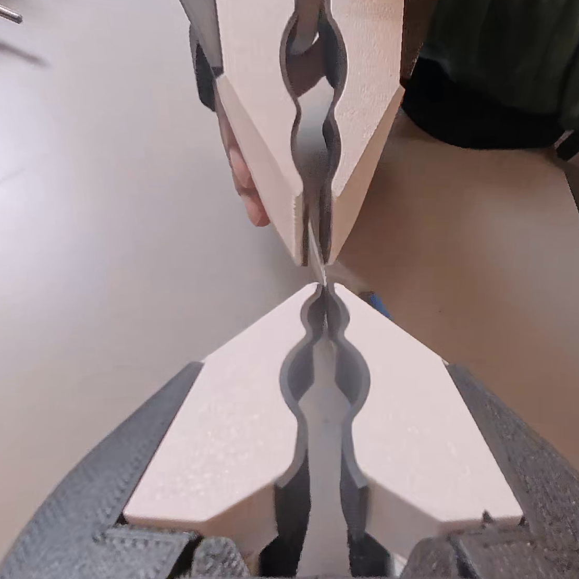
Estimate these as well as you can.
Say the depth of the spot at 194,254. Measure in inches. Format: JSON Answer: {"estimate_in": 8.5}
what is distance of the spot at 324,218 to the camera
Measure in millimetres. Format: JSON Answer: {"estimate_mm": 146}
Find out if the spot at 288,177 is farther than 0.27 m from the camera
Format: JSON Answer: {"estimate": false}
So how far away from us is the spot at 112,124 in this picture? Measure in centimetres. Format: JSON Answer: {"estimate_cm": 24.1}
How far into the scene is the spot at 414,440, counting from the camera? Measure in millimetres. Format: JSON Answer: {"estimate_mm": 73}
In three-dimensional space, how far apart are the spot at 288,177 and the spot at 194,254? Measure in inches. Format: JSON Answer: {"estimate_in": 3.5}
